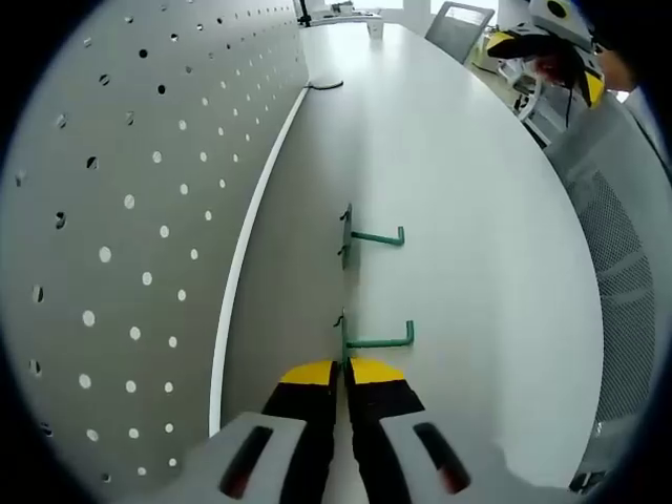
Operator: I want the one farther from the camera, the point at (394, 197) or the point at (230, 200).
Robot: The point at (394, 197).
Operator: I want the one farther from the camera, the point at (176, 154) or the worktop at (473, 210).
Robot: The worktop at (473, 210).
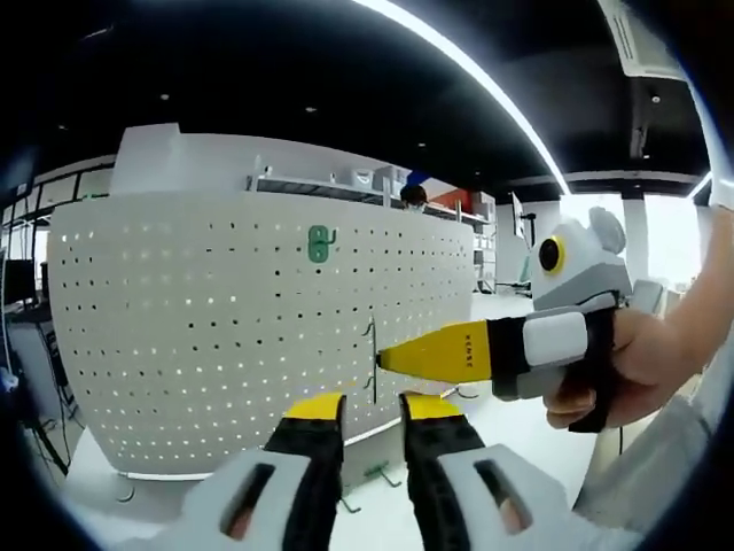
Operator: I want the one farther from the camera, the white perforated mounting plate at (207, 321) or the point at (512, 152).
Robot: The point at (512, 152).
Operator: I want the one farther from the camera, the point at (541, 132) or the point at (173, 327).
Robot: The point at (541, 132).
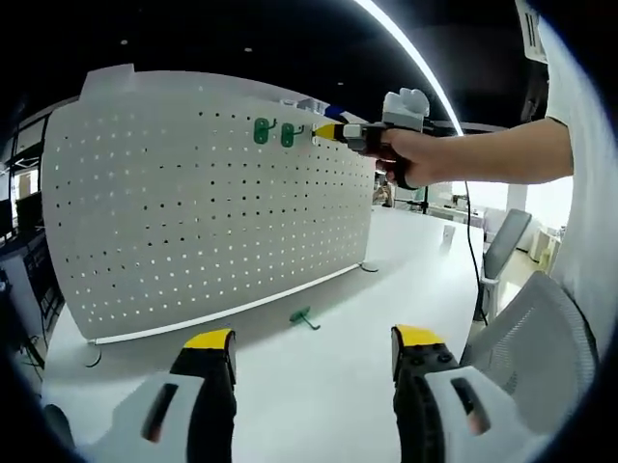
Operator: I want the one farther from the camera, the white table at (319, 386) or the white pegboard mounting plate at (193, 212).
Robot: The white pegboard mounting plate.
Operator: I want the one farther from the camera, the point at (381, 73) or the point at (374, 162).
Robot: The point at (381, 73).
